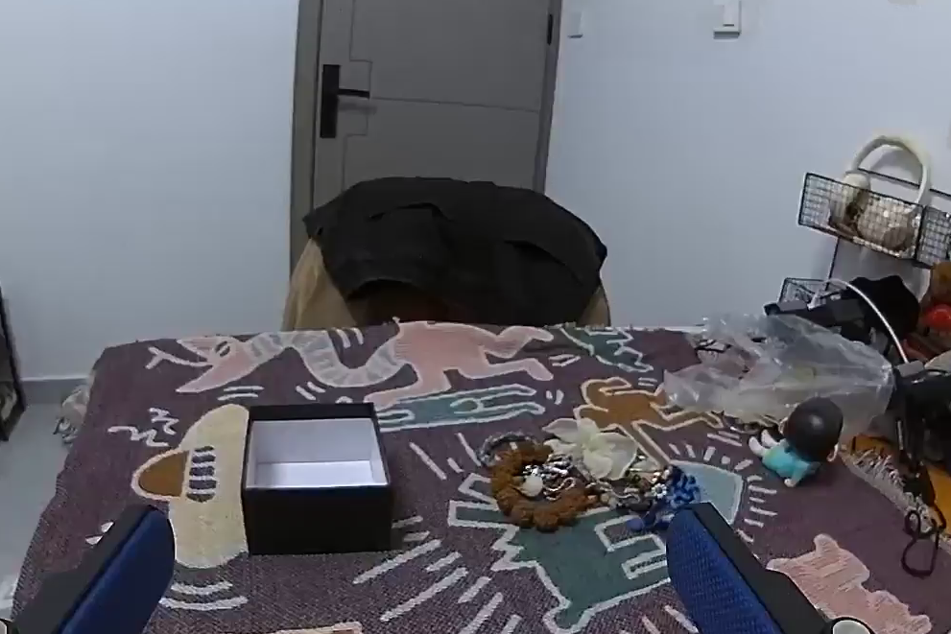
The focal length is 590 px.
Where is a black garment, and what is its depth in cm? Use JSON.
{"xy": [499, 253], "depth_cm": 92.3}
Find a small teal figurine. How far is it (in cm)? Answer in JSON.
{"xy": [808, 435], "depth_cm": 46.1}
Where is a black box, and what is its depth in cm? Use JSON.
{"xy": [292, 465], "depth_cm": 43.6}
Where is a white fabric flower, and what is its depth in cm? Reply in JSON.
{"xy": [601, 453], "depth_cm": 50.5}
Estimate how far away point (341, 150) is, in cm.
180.3
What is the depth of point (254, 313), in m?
1.953
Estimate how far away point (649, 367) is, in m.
0.721
